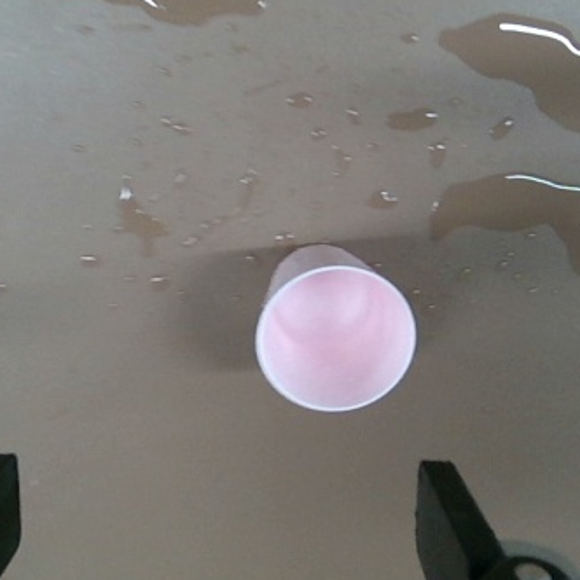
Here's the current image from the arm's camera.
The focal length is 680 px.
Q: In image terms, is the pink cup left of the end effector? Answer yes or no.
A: no
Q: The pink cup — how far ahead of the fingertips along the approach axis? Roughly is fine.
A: approximately 25 centimeters
